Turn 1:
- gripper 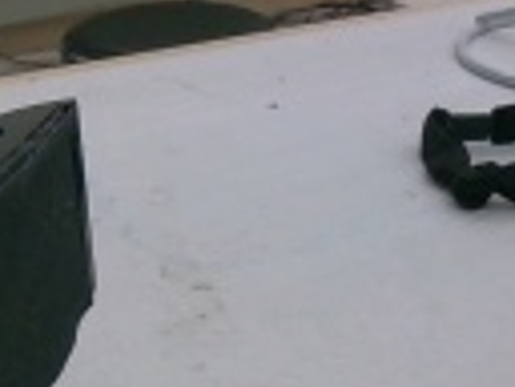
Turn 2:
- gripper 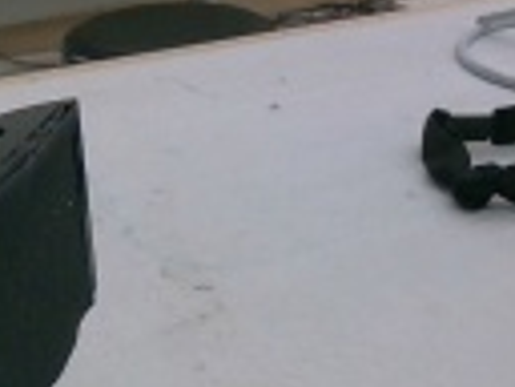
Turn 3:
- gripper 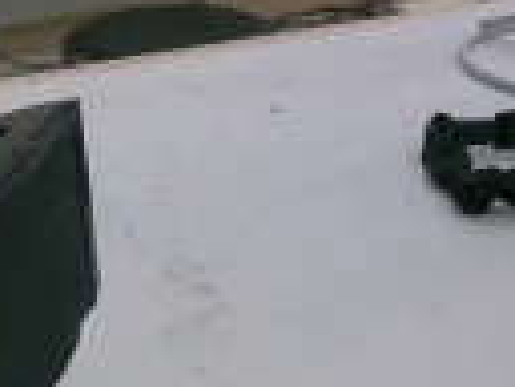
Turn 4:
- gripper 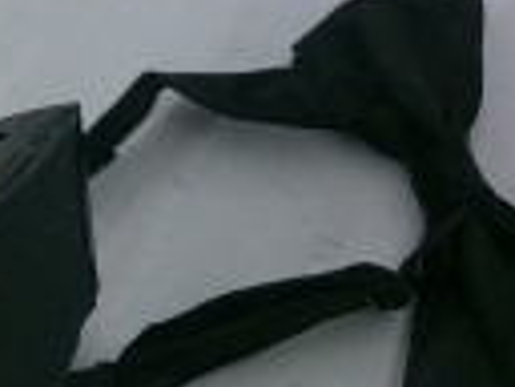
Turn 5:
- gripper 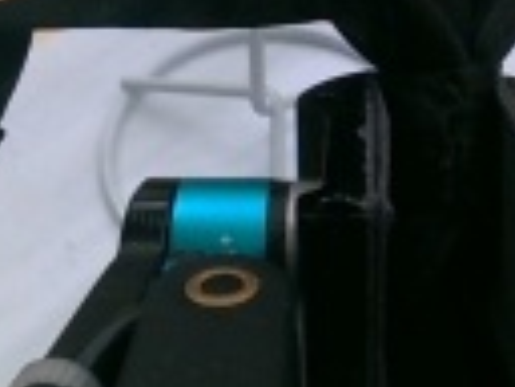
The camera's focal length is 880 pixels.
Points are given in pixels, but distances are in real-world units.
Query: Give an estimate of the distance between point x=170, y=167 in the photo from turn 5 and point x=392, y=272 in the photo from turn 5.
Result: 26.7 cm
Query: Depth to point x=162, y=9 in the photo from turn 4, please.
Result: 22.7 cm
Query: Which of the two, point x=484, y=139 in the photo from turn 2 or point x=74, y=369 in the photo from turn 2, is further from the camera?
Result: Point x=484, y=139 in the photo from turn 2
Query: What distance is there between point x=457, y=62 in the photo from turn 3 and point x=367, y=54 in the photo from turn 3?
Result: 4.6 cm
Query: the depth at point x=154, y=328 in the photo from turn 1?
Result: 23.7 cm
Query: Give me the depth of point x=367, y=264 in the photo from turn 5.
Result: 8.1 cm
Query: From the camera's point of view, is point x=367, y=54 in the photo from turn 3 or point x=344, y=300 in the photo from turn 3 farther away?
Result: Point x=367, y=54 in the photo from turn 3
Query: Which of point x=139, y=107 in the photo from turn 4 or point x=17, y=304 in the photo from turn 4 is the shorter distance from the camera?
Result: Point x=17, y=304 in the photo from turn 4
